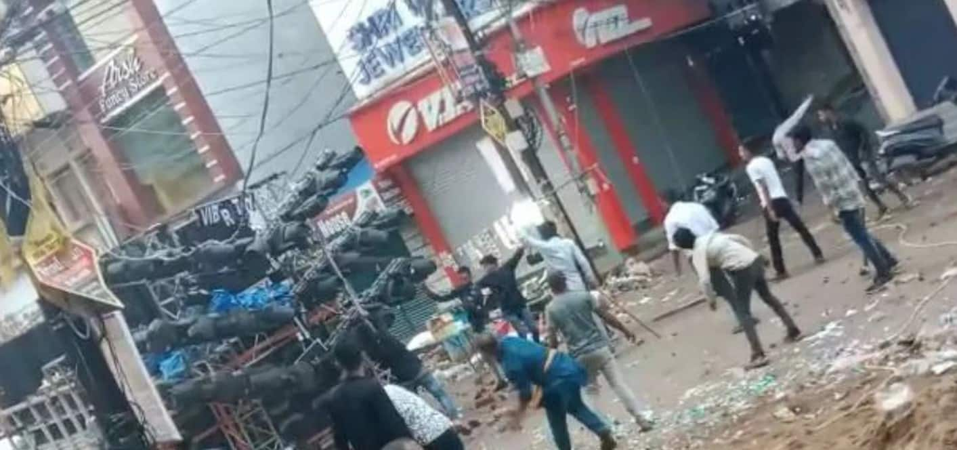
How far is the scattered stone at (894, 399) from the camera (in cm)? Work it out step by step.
Opposite edges: (875, 406), (912, 389)
True span ≈ 24.8 cm
Apparent span = √((912 − 875)² + (406 − 389)²) = 41 px
Focal length ≈ 1360 px
Distance = focal length × true span ÷ apparent span = 1360 × 24.8 ÷ 41 = 822.6 cm
